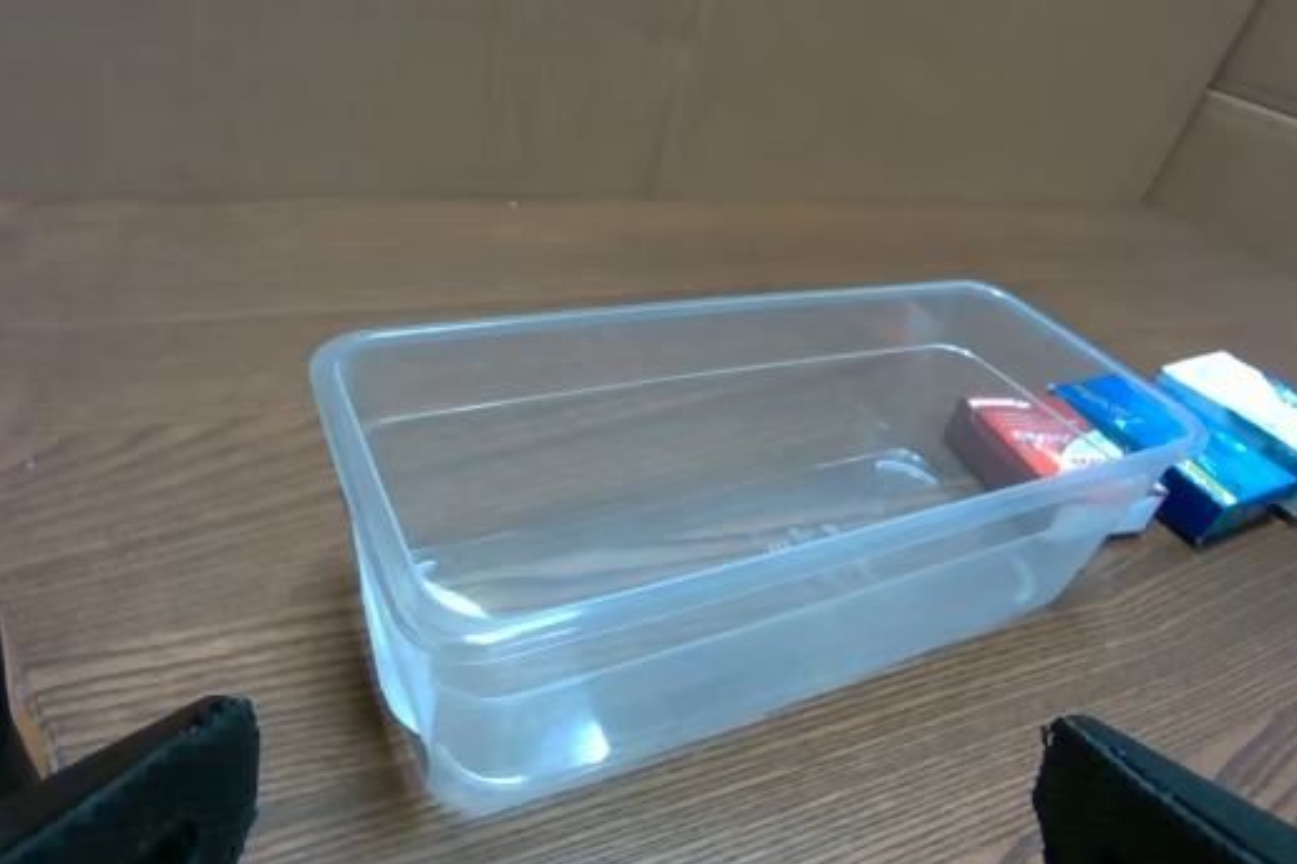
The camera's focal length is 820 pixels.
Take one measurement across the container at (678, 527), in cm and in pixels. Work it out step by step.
True size: about 15.7 cm
Edges: (735, 297), (820, 691)
Size in the image = sqrt((820 - 735)^2 + (691 - 297)^2) = 403 px
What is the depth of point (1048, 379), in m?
0.36
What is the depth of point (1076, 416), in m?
0.35
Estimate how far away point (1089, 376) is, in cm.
34.7
